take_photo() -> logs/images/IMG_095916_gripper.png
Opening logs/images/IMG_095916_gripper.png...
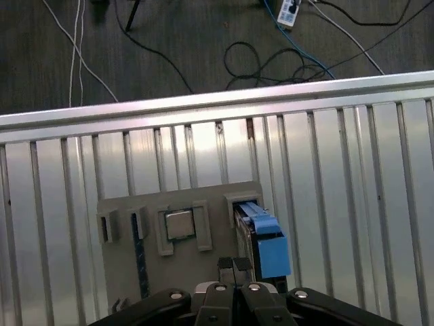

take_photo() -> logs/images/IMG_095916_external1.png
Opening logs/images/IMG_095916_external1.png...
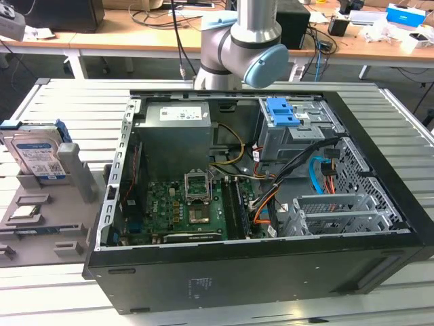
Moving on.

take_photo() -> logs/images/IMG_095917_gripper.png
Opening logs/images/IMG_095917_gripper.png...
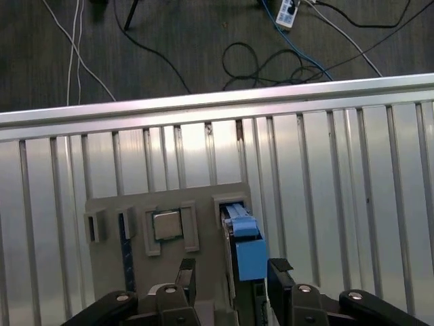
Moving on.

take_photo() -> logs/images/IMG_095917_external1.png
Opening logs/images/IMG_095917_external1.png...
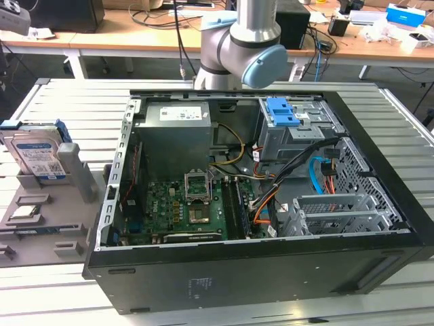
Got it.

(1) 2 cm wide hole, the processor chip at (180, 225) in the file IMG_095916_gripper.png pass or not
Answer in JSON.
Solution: {"result": false}
